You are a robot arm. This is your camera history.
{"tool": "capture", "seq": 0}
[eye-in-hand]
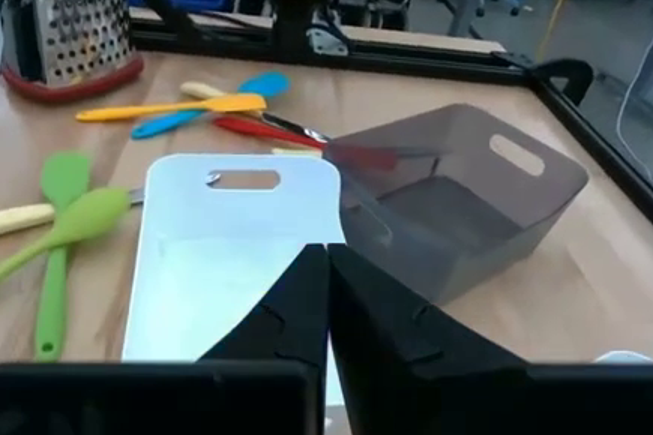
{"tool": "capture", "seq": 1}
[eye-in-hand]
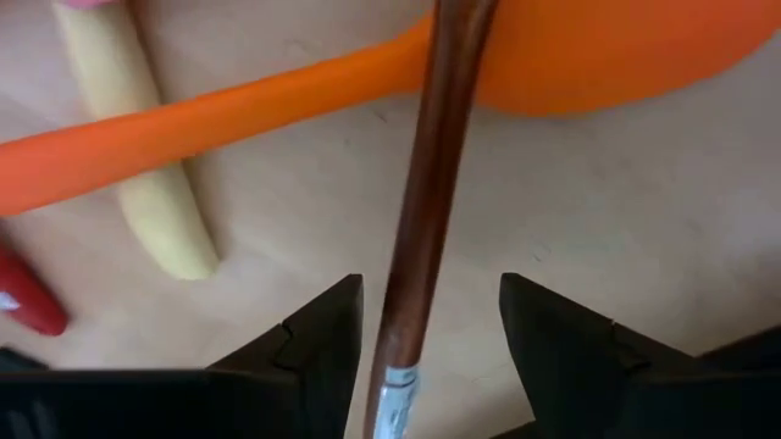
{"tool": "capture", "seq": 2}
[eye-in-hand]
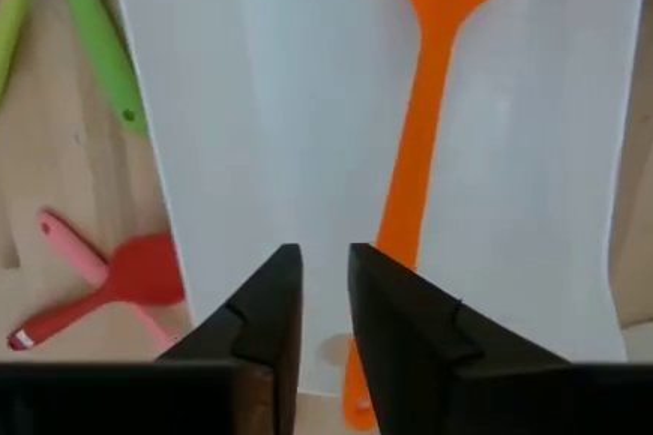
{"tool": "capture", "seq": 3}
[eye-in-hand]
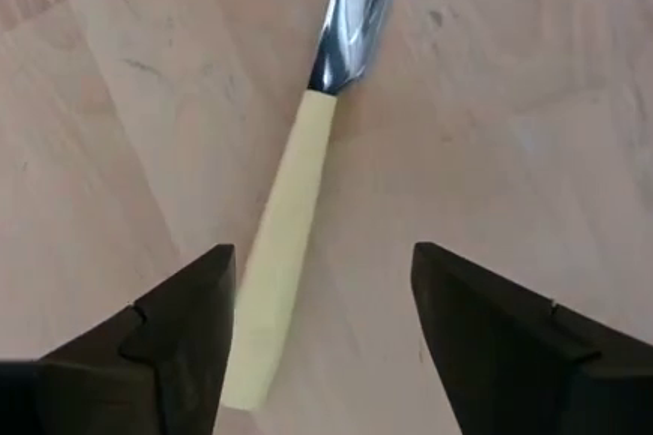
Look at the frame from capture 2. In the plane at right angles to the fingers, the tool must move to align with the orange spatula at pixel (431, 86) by 4.2 centimetres to the right and 2.8 centimetres up.
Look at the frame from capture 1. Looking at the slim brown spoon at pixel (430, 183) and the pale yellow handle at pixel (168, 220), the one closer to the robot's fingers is the slim brown spoon.
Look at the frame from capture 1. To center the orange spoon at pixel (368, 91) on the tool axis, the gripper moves 1.5 centimetres to the left and 5.2 centimetres up.
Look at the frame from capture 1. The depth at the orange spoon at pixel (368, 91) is 7.8 centimetres.
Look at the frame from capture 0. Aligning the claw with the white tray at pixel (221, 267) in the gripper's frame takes 5.3 centimetres to the left and 14.1 centimetres down.
